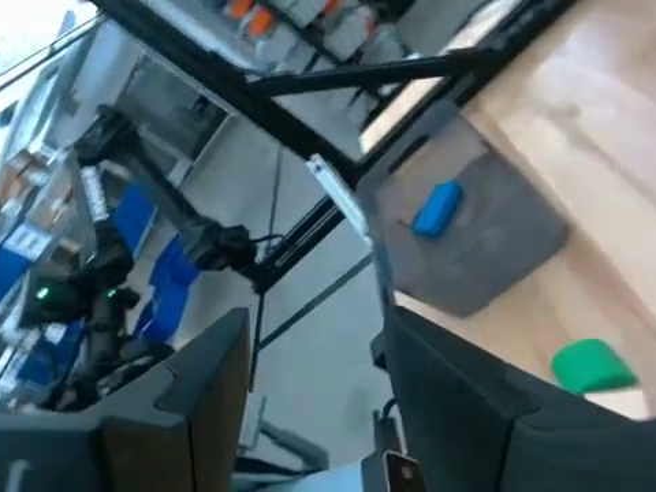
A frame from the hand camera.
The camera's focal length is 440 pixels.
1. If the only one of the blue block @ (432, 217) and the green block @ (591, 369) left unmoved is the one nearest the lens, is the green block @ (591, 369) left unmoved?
Yes
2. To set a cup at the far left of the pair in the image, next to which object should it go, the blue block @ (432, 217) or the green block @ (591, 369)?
The blue block
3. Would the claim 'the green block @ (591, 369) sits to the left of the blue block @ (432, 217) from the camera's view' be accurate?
No
